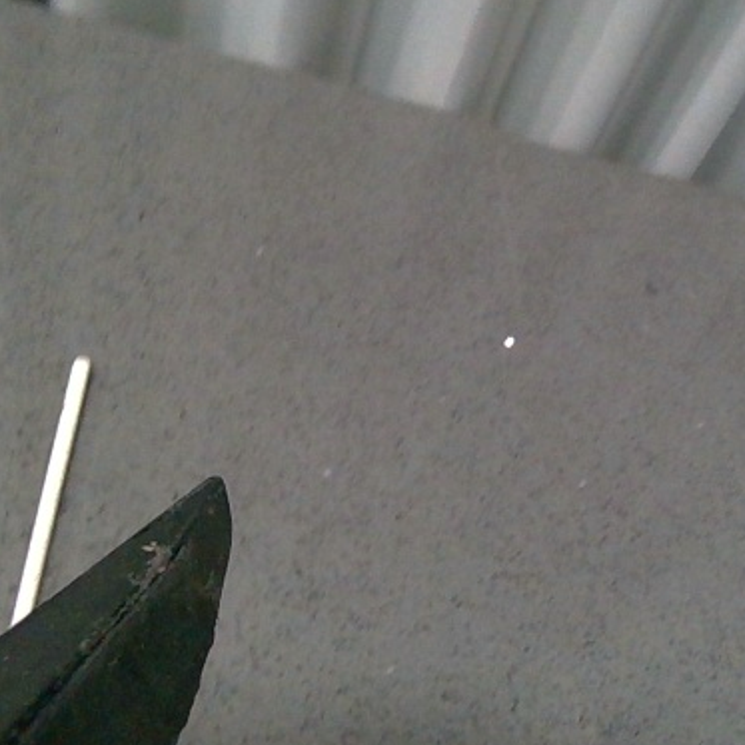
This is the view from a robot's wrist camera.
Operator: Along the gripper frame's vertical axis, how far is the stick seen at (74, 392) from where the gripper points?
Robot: It's 13.2 centimeters down in the gripper's frame.
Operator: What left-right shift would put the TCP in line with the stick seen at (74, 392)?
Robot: Maybe 18.6 centimeters to the left.
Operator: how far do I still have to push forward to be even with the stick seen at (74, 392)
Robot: Still 20.9 centimeters.
